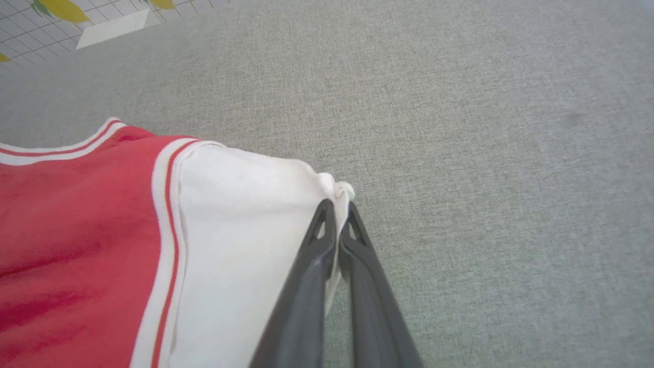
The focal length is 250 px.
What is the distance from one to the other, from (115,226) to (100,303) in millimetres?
41

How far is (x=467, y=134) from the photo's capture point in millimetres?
149

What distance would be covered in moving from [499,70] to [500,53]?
1.6 cm

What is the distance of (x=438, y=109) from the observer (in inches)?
6.19

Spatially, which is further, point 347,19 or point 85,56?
point 85,56

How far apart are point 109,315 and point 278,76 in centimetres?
17.7

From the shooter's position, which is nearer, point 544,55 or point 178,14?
point 544,55

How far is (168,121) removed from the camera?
18.1 centimetres

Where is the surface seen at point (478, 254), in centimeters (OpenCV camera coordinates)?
(7.5, 3.6, 12.5)

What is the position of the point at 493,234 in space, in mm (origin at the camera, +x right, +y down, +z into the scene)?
(84, 26, 128)

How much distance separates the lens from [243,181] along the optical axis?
140 millimetres

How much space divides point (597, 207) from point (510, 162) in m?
0.048

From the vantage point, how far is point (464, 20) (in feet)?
0.610

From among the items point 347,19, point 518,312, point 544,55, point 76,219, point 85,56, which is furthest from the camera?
point 85,56

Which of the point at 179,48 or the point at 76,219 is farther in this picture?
the point at 179,48

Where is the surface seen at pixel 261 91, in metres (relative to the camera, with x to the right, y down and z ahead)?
(-0.048, -0.065, 0.180)

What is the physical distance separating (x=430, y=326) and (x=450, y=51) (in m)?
0.174

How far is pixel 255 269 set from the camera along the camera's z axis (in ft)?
0.426

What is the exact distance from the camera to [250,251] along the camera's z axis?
133 mm

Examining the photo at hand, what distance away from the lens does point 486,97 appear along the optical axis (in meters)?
0.157

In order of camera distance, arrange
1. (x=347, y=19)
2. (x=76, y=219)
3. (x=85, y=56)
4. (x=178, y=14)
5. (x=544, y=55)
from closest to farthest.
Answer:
(x=76, y=219) → (x=544, y=55) → (x=347, y=19) → (x=85, y=56) → (x=178, y=14)

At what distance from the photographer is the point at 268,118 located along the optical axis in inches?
6.68

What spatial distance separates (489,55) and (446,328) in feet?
0.570
